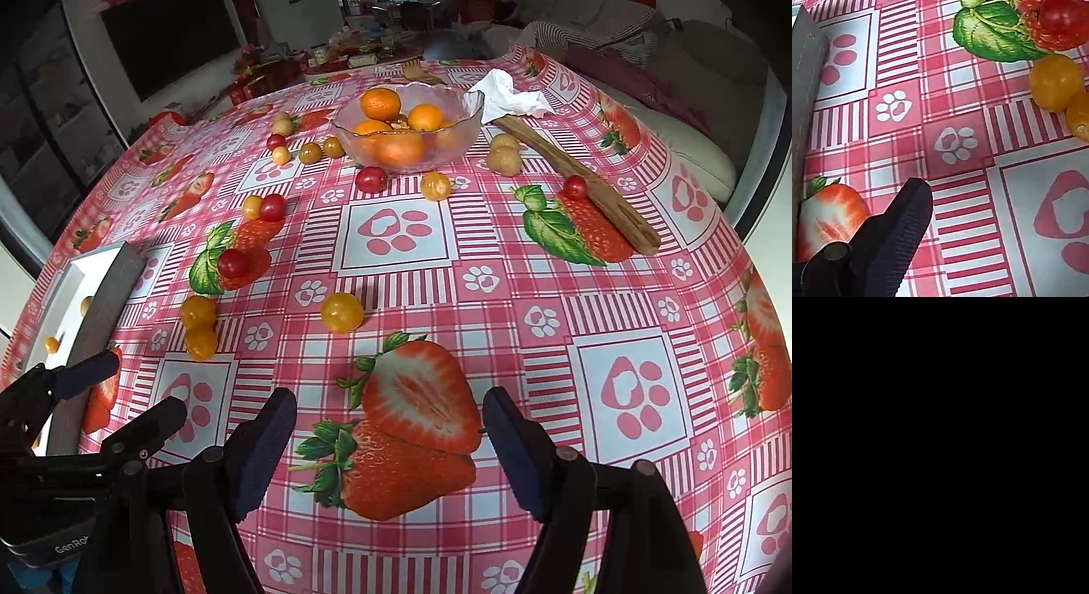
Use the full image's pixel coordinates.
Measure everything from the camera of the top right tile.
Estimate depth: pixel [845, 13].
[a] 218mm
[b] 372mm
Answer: a
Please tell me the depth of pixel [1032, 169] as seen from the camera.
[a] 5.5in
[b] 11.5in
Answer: a
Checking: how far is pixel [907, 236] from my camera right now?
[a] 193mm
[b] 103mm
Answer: b
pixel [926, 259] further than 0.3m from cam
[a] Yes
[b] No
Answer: b
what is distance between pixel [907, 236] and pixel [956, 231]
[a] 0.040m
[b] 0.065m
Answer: a
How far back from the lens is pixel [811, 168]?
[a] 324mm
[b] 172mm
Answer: b
